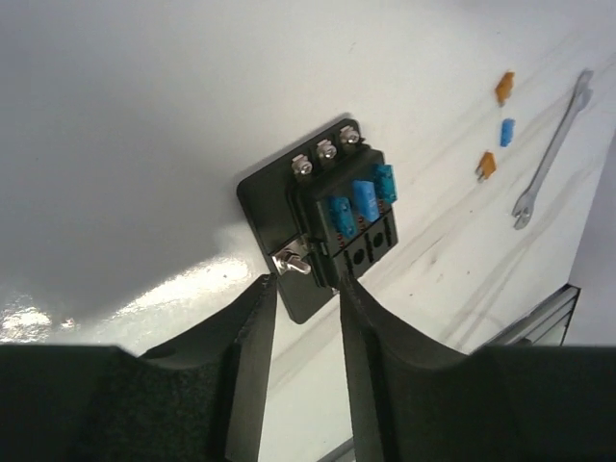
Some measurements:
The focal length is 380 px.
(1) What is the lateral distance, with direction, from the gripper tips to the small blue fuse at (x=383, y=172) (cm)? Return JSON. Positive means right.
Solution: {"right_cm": 4.1}
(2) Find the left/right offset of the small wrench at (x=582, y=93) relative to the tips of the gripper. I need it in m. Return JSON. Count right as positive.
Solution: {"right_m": 0.277}
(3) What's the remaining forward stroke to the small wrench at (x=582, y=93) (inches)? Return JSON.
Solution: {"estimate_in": 10.1}
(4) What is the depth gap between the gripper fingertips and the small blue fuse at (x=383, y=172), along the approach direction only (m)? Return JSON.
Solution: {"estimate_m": 0.050}
